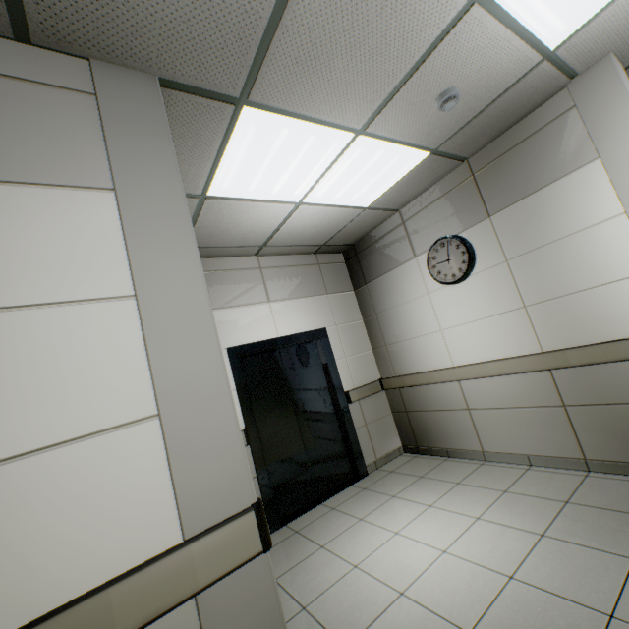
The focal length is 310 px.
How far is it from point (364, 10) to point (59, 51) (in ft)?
4.83

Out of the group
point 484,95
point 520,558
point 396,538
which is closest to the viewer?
point 520,558

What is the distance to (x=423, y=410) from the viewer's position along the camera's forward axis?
14.3 ft

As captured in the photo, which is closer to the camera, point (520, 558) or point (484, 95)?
point (520, 558)

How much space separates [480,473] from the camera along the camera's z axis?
3469 millimetres

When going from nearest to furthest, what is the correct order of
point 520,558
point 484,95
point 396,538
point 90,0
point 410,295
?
point 90,0
point 520,558
point 484,95
point 396,538
point 410,295

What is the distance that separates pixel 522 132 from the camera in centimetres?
297

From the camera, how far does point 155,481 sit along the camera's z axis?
3.87 feet

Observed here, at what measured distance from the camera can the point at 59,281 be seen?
120 centimetres

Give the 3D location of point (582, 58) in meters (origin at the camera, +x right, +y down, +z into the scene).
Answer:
(2.04, -1.95, 2.39)

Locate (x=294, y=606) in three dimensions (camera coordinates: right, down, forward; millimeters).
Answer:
(-147, 2126, 2287)

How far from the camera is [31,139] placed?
128 centimetres

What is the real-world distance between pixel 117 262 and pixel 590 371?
3.69m

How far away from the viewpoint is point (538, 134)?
2.88 m

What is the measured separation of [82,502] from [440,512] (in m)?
2.98

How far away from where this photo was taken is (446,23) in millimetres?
1808

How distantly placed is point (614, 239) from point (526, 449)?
86.7 inches

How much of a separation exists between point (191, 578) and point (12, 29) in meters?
2.27

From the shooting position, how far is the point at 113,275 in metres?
1.30

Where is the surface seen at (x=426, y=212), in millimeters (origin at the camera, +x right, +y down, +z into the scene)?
(1386, -1264, 3908)

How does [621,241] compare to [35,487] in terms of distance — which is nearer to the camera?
[35,487]

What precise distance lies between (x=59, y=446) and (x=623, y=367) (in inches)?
149
